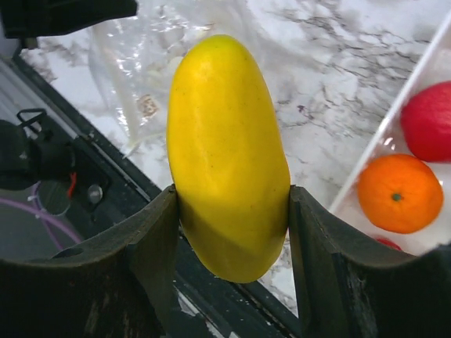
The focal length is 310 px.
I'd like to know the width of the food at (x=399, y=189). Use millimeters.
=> about 69mm
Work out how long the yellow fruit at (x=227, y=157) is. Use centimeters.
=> about 10.7cm
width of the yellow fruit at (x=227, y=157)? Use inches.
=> about 1.9in
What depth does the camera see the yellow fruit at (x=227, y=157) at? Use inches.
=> about 4.6in
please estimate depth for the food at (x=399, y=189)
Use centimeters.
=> about 26.8cm
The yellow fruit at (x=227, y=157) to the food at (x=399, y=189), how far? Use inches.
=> about 8.2in
